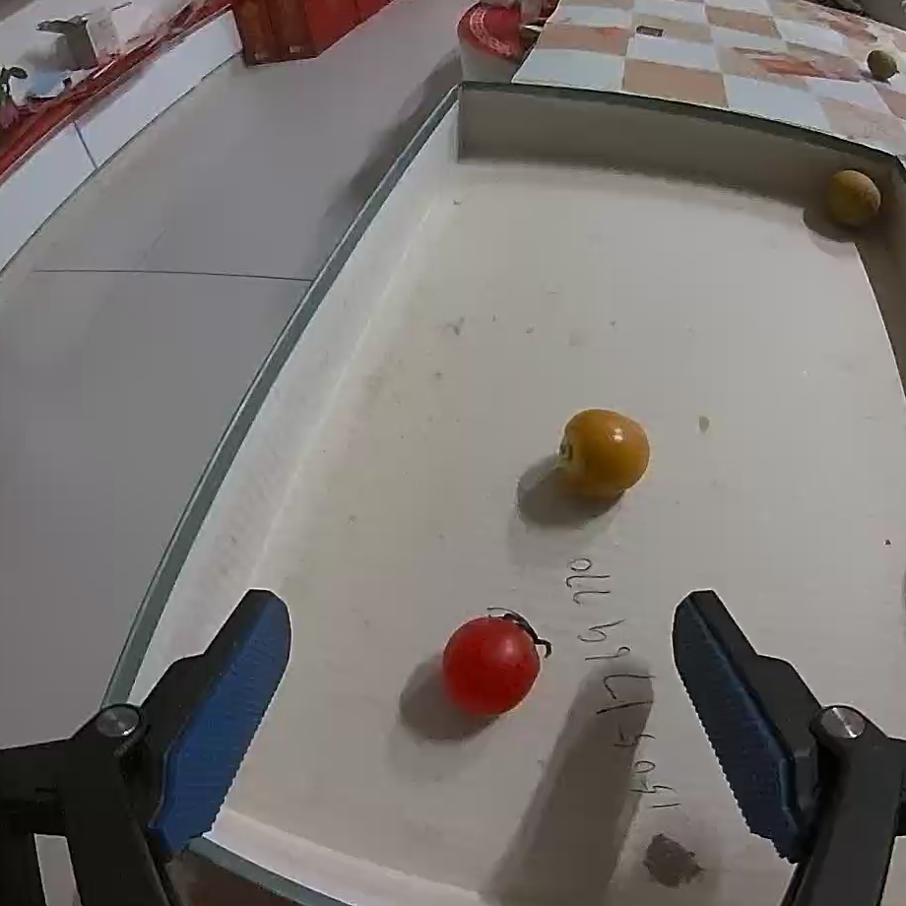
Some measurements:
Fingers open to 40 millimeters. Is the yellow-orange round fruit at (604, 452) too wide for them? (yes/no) no
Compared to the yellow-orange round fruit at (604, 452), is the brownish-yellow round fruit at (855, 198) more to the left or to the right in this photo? right
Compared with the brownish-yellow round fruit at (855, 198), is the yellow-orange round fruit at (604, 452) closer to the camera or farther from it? closer
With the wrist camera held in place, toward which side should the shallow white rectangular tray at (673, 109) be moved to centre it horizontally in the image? left
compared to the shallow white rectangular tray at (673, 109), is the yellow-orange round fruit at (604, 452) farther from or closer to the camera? closer
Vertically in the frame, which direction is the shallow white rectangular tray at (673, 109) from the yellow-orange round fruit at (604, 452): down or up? up
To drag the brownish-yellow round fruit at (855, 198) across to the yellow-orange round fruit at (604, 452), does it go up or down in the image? down
